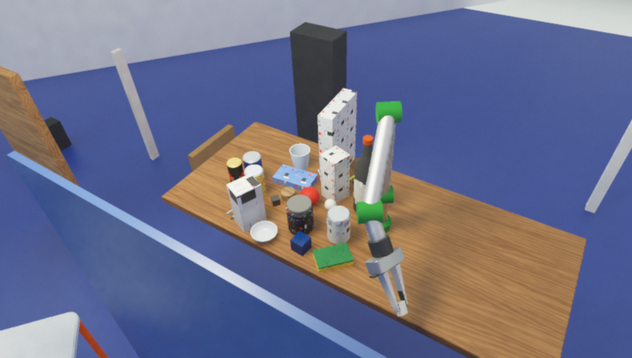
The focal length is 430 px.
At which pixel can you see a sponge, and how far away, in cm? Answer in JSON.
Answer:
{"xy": [332, 257], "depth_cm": 132.5}

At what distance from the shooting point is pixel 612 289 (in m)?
2.26

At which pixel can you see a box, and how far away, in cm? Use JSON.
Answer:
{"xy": [335, 174], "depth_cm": 143.3}

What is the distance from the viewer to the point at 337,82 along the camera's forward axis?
2.89 m

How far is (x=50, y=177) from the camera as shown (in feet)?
3.34

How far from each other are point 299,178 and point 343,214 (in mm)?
313

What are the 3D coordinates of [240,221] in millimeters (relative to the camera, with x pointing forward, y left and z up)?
(1421, 249, -138)

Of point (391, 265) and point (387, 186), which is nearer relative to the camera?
point (391, 265)

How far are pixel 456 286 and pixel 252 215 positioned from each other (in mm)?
668

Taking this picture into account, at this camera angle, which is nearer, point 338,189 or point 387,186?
point 387,186

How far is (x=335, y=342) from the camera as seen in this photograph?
69.0 cm

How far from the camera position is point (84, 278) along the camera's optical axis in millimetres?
2424

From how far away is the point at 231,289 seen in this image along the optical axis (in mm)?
799

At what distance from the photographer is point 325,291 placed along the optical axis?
7.557 ft

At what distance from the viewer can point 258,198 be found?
1.39 m

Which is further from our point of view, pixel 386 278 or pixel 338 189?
pixel 338 189

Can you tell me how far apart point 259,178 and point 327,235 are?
30.8cm

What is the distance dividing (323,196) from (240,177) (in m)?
0.30

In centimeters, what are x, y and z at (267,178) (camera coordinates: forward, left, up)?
(164.4, 18.6, 0.1)

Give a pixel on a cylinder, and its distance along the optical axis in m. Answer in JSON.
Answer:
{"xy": [287, 193], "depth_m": 1.537}

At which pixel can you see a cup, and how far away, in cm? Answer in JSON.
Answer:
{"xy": [299, 151], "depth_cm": 168.1}
